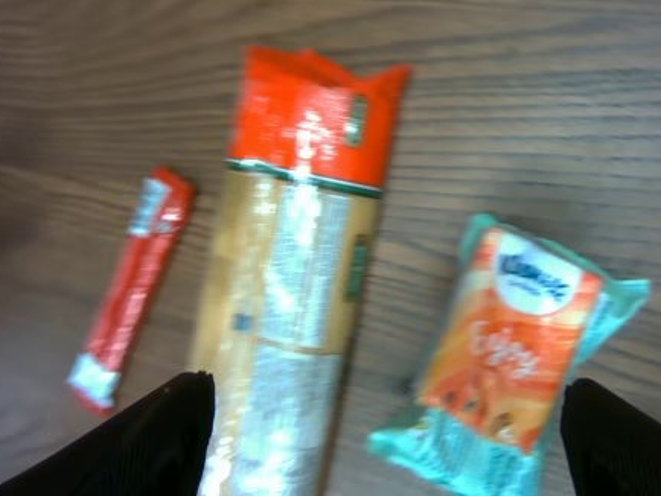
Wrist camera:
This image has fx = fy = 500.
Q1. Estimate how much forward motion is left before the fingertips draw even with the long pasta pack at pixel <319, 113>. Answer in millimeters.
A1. 157 mm

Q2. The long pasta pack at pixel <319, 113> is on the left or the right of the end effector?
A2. left

